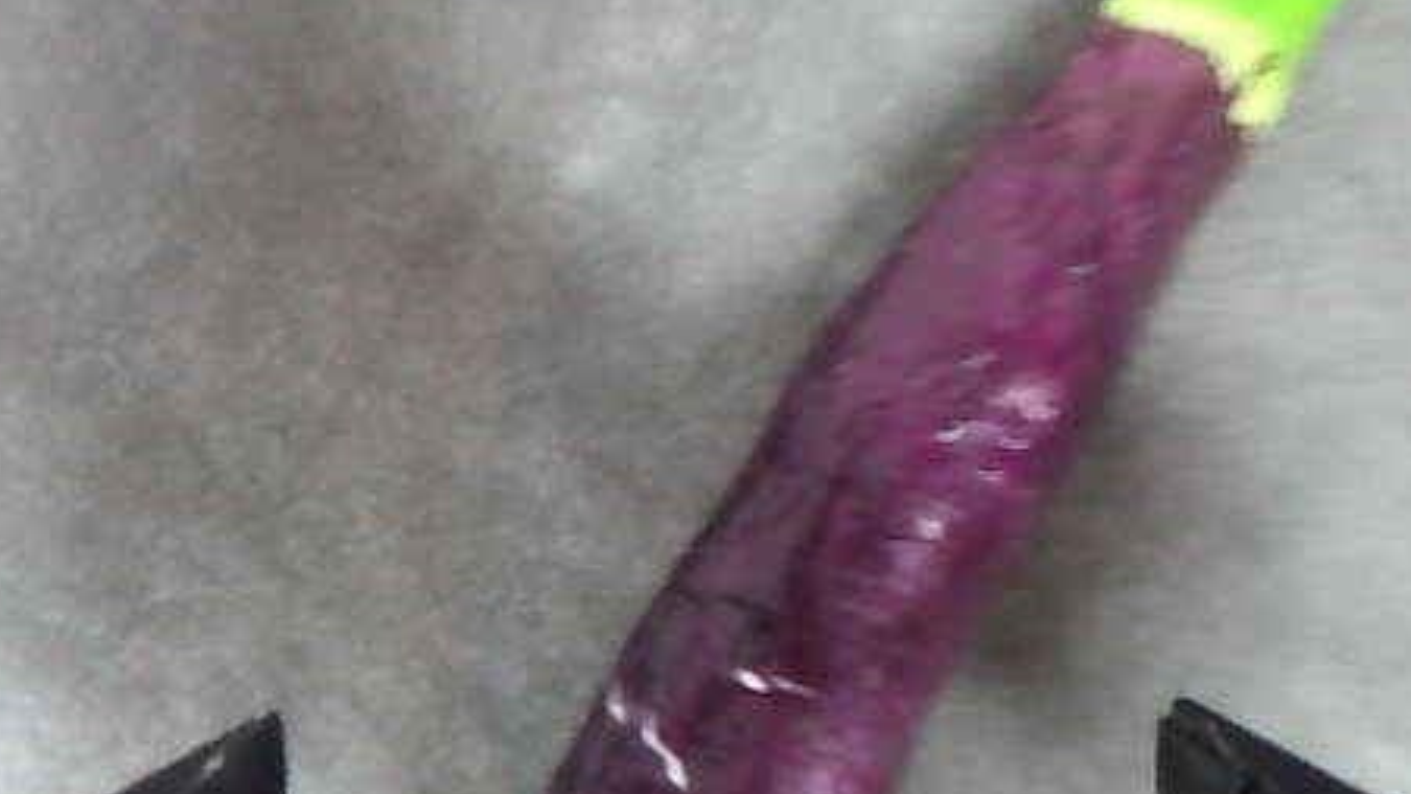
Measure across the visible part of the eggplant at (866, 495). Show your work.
Actual size ≈ 3.3 cm
Edges: (759, 439), (1003, 568)
Apparent size = sqrt((1003 - 759)^2 + (568 - 439)^2) = 276 px
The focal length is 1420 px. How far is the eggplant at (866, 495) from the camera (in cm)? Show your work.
Distance from the camera = focal length * actual size / apparent size = 1420 * 3.3 / 276 = 17.0 cm
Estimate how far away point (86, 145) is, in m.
0.23
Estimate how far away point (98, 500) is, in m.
0.23
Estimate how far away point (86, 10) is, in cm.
23.0
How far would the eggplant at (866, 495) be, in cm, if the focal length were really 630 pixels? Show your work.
Distance from the camera = focal length * actual size / apparent size = 630 * 3.3 / 276 = 7.5 cm
